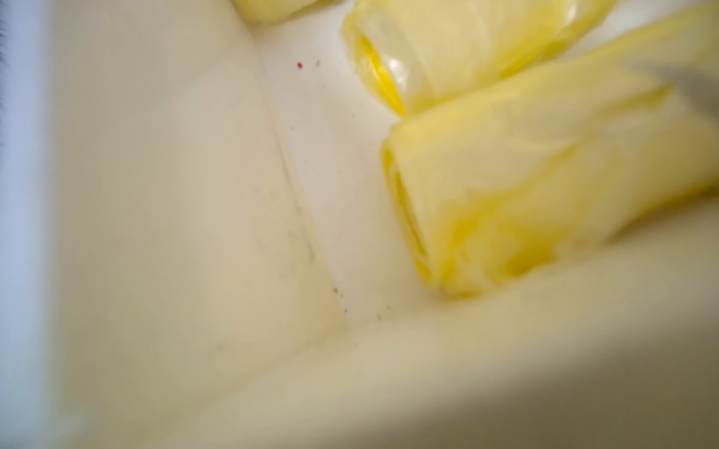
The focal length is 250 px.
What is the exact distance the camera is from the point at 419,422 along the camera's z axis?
0.309 feet

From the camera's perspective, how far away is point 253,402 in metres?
0.118

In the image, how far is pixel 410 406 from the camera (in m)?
0.101

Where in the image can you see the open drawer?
[155, 194]
